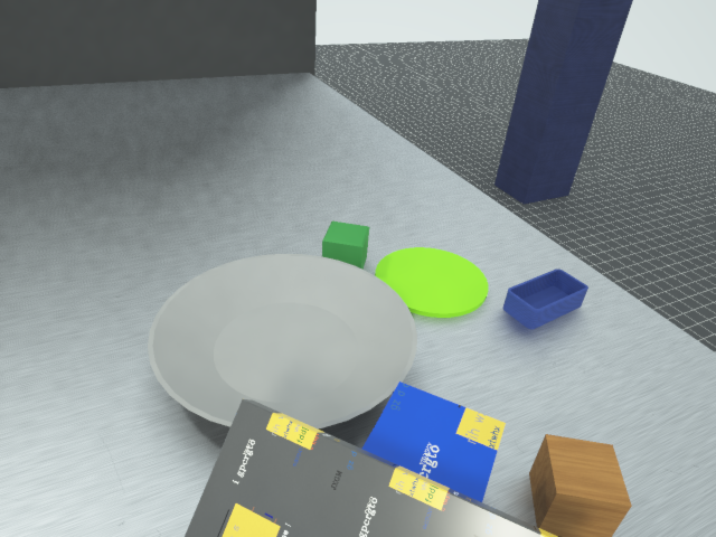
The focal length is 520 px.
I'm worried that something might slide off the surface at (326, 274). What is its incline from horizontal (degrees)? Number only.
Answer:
33
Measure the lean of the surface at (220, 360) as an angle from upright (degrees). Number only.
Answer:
90
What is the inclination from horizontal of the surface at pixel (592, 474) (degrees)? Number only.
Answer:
0
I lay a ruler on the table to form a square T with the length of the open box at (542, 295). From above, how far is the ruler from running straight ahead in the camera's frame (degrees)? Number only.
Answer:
33
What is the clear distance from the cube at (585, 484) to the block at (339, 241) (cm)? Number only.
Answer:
20.0
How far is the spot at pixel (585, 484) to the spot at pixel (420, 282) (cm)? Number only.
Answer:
21.0
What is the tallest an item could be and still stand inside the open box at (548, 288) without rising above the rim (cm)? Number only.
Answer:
1.6
